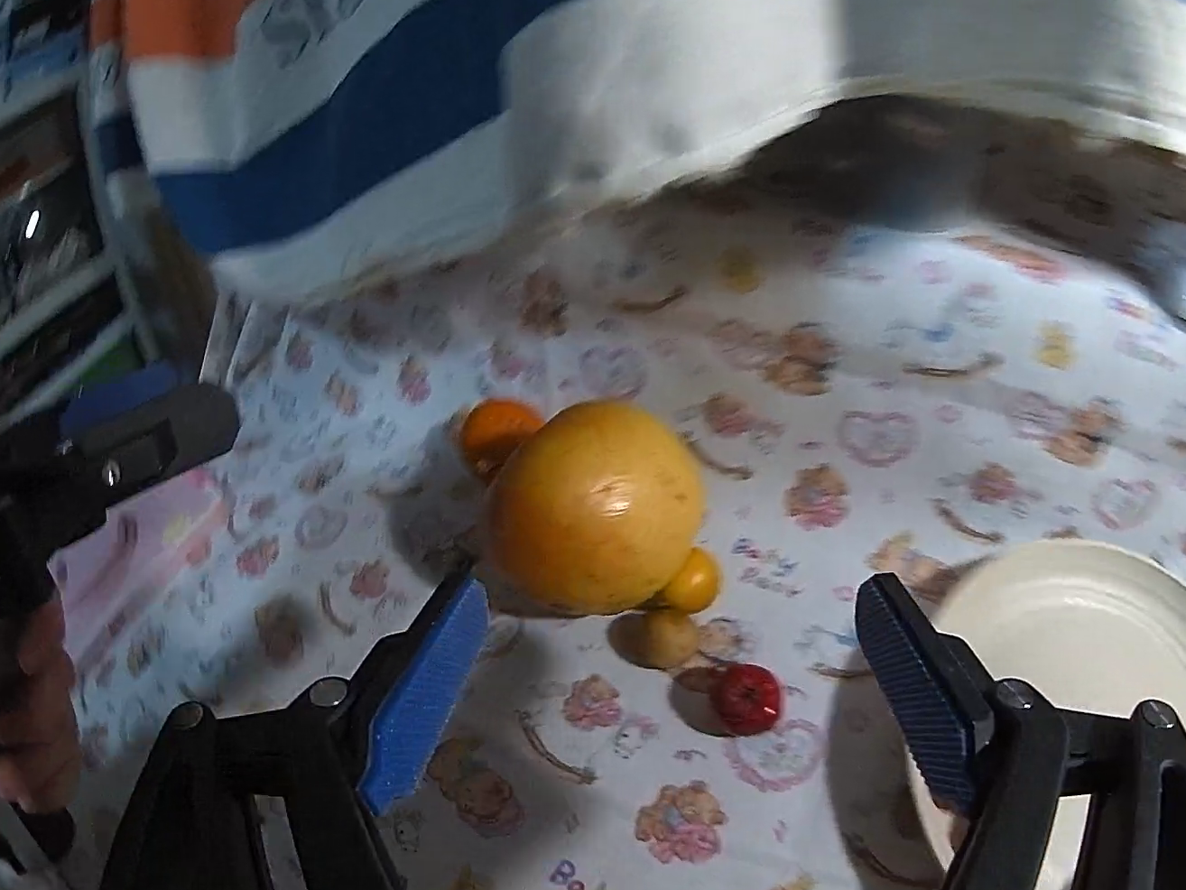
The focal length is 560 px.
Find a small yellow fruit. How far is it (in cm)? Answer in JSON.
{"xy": [695, 584], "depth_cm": 22.0}
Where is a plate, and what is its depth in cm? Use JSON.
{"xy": [1096, 625], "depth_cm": 19.2}
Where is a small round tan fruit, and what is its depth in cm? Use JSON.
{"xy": [664, 637], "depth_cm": 20.4}
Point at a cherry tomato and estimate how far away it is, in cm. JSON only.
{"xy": [745, 690], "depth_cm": 18.1}
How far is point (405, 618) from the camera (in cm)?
22.8
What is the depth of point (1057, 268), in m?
0.174
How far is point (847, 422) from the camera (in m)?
0.243
